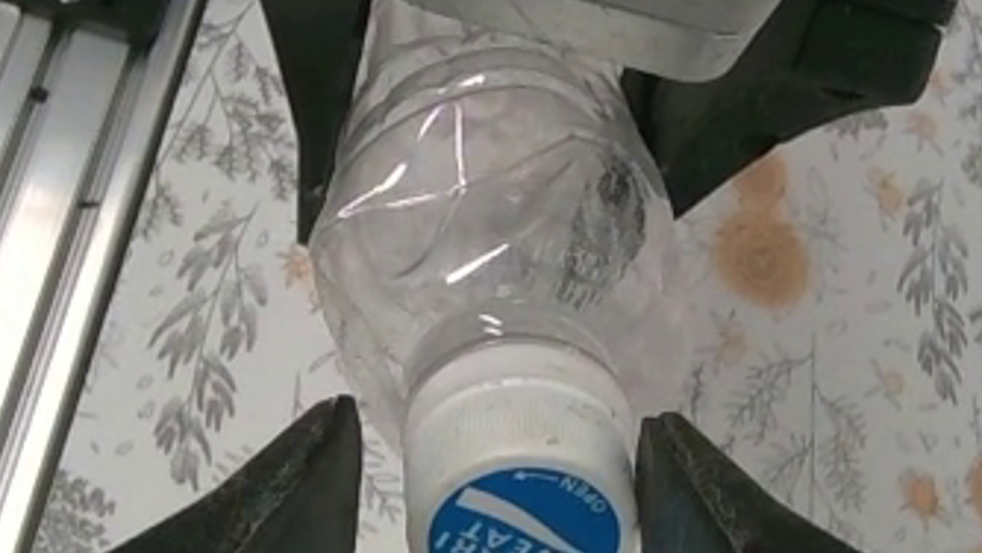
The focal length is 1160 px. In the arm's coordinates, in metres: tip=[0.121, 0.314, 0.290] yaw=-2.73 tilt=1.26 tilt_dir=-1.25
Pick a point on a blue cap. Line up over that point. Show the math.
Blue cap: pixel (524, 525)
Where the gripper would land: (495, 435)
Offset right in the image ~ 0.004 m
Offset up in the image ~ -0.011 m
Image right, in the arm's axes = (cos(yaw), sin(yaw)) = (cos(-2.73), sin(-2.73)) = (-0.916, -0.400)
Image up, in the arm's axes = (-sin(yaw), cos(yaw)) = (0.400, -0.916)
Move = offset right * image right + offset up * image up = 0.004 * (-0.916, -0.400) + (-0.011) * (0.400, -0.916) = (-0.008, 0.008) m
Goal = tip + move = (0.121, 0.314) + (-0.008, 0.008) = (0.113, 0.322) m
Length of the move = sqrt((-0.008)**2 + 0.008**2) = 0.011 m
Lined up before the move (within 0.02 m)? 0.011 < 0.02, so yes
